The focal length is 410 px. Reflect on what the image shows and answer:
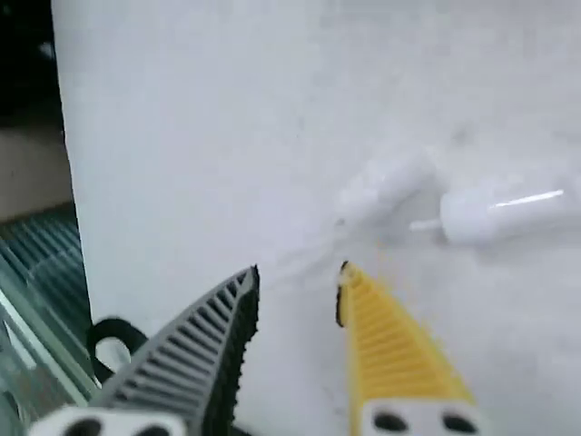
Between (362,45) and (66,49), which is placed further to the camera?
(66,49)

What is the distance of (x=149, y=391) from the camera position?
83 mm

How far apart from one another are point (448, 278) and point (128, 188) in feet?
0.88

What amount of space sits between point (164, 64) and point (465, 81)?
200mm

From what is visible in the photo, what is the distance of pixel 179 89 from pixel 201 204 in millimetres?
79

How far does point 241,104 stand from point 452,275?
15.1 centimetres

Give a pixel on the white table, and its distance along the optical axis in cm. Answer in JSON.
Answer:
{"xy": [181, 137], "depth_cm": 28.7}

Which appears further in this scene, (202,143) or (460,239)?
(202,143)

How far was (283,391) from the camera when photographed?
0.28 m

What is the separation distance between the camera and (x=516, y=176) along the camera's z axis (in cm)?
15.9

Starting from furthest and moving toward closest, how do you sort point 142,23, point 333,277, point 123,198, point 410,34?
point 123,198, point 142,23, point 333,277, point 410,34

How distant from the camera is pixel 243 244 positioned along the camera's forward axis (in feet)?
0.90

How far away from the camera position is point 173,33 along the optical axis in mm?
266

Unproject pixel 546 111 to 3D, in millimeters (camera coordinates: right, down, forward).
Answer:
(92, -39, 148)

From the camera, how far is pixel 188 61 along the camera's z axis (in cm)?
26.3

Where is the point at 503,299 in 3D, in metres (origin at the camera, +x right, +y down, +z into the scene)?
(0.089, 0.034, 0.173)

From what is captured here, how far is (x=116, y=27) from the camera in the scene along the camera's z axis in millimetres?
304

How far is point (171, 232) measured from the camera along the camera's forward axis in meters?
0.32
